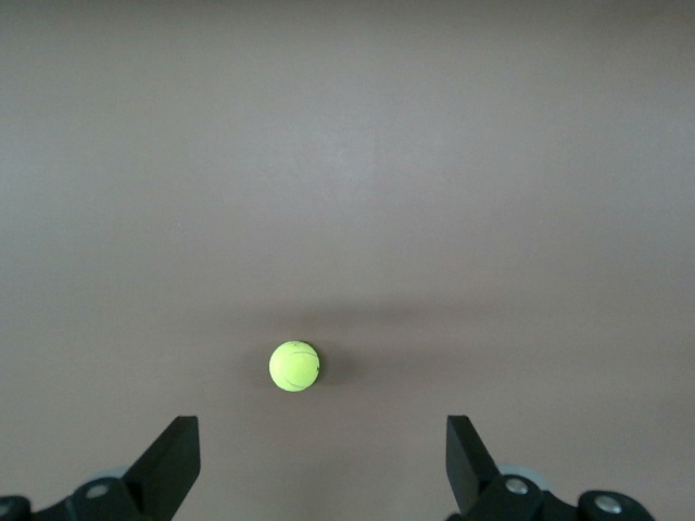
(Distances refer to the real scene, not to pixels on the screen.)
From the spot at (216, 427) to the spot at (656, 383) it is 64.8 centimetres.
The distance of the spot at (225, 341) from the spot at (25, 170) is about 35.9 centimetres.
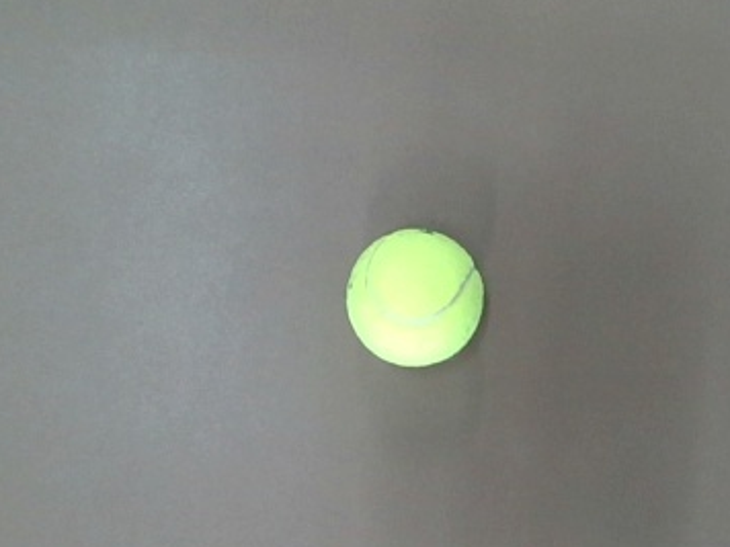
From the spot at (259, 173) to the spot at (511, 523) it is 22.9 centimetres.
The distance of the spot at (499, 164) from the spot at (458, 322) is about 9.7 centimetres.
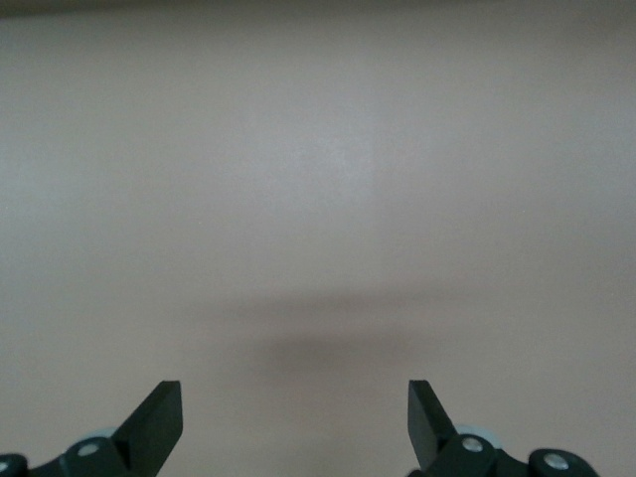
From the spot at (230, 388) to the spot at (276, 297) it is 16.9 centimetres.
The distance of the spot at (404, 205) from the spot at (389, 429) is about 36.0 centimetres.
